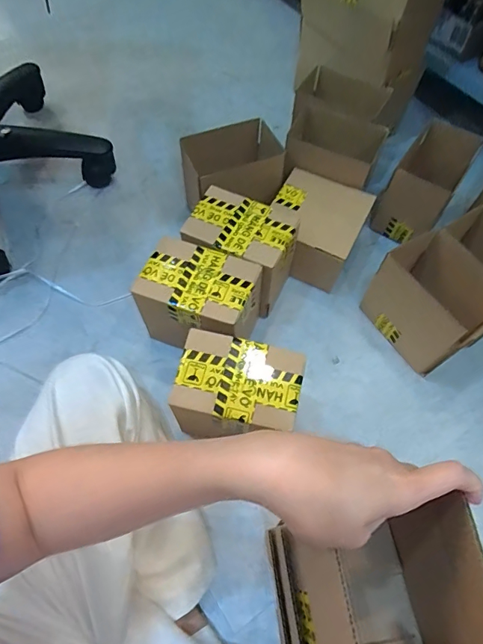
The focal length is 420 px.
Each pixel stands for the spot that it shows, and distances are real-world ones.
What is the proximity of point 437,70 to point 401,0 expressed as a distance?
266 millimetres

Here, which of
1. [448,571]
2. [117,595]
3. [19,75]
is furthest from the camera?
[19,75]

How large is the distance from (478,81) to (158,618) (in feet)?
3.529

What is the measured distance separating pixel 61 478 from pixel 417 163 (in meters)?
0.783

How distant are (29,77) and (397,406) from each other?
962mm

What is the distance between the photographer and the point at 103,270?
0.757 meters

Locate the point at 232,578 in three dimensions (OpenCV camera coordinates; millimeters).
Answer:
(-11, 329, 534)

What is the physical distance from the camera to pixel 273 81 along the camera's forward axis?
1.025 metres

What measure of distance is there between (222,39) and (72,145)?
0.590 meters

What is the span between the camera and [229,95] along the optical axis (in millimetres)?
1003

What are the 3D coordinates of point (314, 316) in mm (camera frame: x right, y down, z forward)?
(127, -10, 725)

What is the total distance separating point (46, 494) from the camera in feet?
0.933

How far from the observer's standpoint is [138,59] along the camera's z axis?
107.1 cm

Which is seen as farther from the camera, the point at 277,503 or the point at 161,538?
the point at 161,538

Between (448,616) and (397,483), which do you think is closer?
(397,483)

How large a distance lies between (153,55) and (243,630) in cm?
123.9

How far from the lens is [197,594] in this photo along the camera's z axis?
0.480 metres

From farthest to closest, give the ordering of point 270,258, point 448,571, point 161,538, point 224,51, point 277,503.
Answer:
point 224,51, point 270,258, point 161,538, point 448,571, point 277,503

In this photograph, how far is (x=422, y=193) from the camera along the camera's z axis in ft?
2.289

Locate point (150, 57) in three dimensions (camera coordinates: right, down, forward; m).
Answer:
(-0.236, -0.689, 1.083)

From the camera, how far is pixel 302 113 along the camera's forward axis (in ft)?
2.435

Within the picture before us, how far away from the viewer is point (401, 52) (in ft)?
2.468

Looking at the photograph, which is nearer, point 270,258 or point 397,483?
point 397,483
